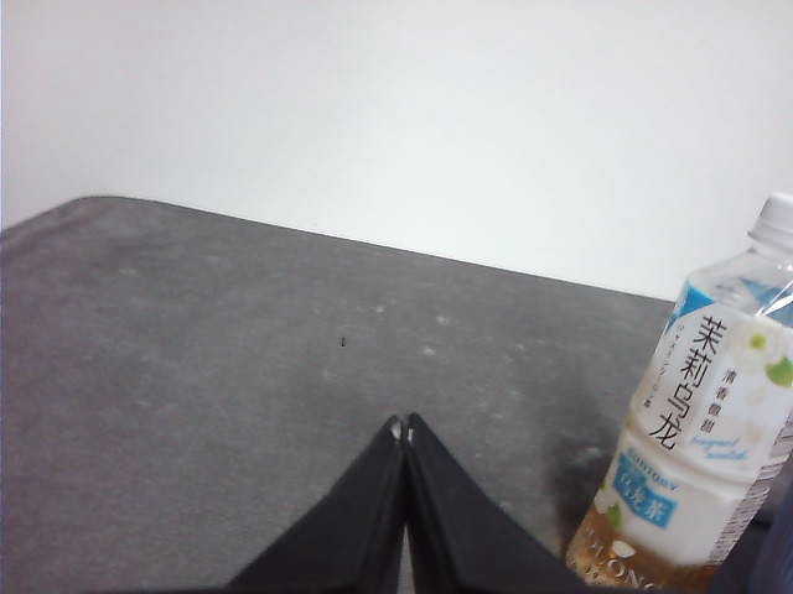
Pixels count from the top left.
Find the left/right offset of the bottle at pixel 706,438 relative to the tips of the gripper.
right 0.121m
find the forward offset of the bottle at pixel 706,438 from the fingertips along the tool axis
about 0.090m
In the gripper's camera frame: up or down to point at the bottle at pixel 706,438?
down
